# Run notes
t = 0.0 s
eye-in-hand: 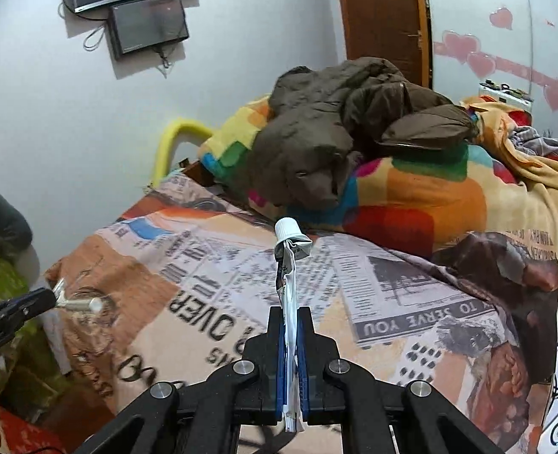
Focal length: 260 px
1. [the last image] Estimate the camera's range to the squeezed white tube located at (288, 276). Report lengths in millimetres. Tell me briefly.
It's 131 millimetres away.
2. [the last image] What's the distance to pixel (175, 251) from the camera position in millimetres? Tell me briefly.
468 millimetres.
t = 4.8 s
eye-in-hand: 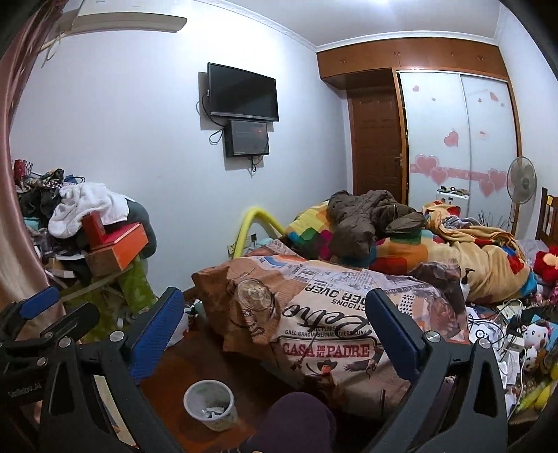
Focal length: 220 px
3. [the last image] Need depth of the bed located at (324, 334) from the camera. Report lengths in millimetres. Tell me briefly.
Around 549 millimetres.
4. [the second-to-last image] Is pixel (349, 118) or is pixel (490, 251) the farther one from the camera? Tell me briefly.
pixel (349, 118)
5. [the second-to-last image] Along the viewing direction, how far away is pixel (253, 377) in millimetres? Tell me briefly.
Its depth is about 72 millimetres.
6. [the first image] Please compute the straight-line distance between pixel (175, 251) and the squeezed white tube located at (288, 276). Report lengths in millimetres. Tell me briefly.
393 millimetres or so.
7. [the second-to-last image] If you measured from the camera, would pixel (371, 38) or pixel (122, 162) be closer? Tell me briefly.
That's pixel (122, 162).
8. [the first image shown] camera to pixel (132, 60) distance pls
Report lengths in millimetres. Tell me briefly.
Somewhere near 924 millimetres.
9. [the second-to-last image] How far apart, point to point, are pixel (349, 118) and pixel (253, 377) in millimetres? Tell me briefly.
Estimated: 488 millimetres.
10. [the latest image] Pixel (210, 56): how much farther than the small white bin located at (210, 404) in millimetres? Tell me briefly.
Pixel (210, 56) is 544 millimetres farther back.
